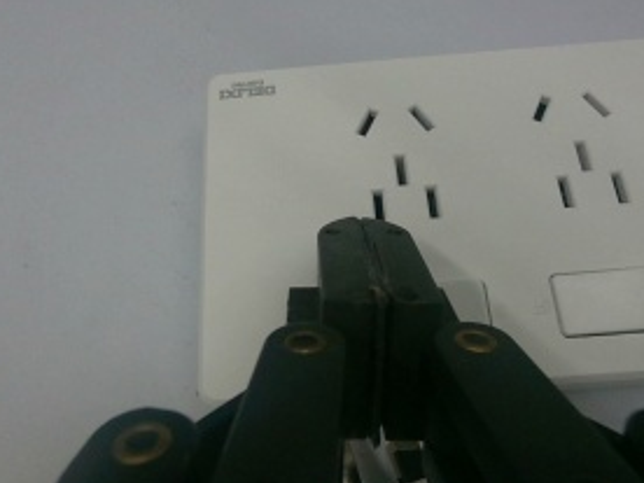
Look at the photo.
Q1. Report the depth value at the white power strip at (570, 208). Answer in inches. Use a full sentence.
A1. The z-distance from the camera to the white power strip at (570, 208) is 4.7 inches.

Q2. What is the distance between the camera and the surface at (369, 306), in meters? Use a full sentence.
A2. The estimated depth of the surface at (369, 306) from the camera is 0.077 meters.

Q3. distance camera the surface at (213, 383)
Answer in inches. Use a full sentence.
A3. From the lens, the surface at (213, 383) is about 4.2 inches away.

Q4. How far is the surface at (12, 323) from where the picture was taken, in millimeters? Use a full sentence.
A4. Along the camera's viewing axis, the surface at (12, 323) is 143 millimeters out.

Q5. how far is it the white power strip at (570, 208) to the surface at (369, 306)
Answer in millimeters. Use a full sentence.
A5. The 3D distance between the white power strip at (570, 208) and the surface at (369, 306) comes to 69 millimeters.

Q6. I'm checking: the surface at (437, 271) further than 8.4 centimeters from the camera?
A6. Yep

